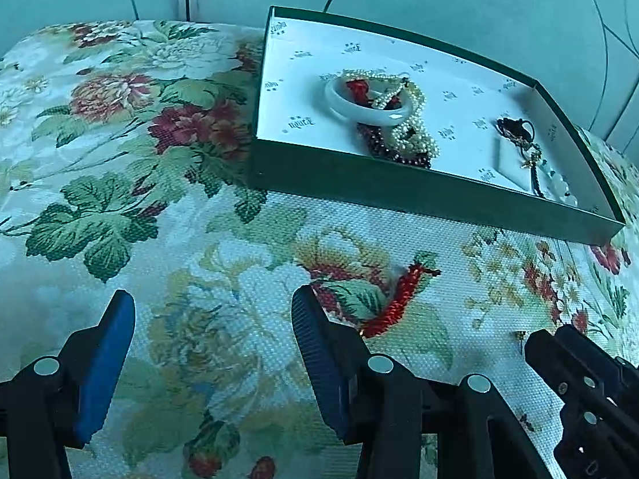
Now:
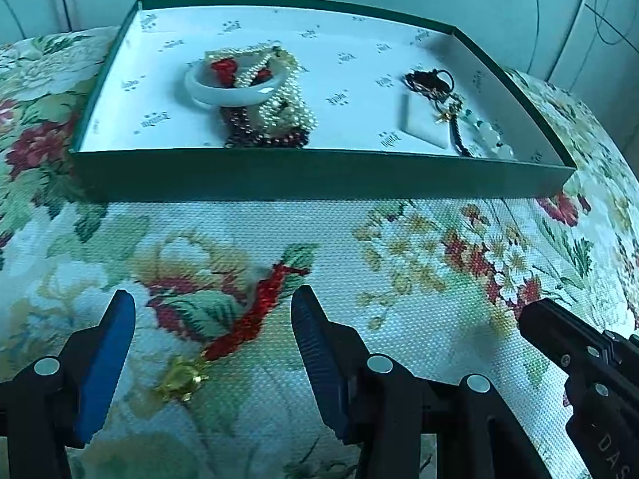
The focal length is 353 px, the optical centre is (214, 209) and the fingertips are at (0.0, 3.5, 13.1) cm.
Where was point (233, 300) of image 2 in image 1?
[379, 290]
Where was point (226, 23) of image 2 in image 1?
[348, 44]
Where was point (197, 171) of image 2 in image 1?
[350, 175]
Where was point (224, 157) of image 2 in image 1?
[374, 168]
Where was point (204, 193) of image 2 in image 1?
[352, 196]
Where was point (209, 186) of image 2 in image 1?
[357, 191]
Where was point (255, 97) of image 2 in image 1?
[389, 120]
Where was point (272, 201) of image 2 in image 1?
[404, 212]
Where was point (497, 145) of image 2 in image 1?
[565, 195]
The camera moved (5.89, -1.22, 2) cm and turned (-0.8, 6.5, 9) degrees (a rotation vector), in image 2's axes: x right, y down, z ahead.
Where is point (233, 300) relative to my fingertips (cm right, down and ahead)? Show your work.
Same point in image 1: (379, 290)
Lens distortion: too large to triangulate
Depth ≈ 14.3 cm
Right of the camera = (x - centre x) × depth / focal length = (233 - 214) × 14.3 / 353 = 0.8 cm
Down from the camera = (y - centre y) × depth / focal length = (300 - 209) × 14.3 / 353 = 3.7 cm
From the fingertips = (right, down, depth) - fingertips = (0.8, 3.7, 14.3) - (0.0, 3.5, 13.1) = (0.8, 0.2, 1.2) cm
If I closed now, would that point be between the fingertips? maybe
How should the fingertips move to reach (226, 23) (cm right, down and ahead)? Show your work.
Same point in image 1: (348, 44)
Lens distortion: too large to triangulate
Depth ≈ 29.2 cm
Right of the camera ≈ 1.2 cm
Down from the camera ≈ -17.0 cm
From the fingertips = (right, down, depth) - fingertips = (1.2, -17.0, 29.2) - (0.0, 3.5, 13.1) = (1.2, -20.5, 16.1) cm
If I closed now, would that point be between the fingertips? no
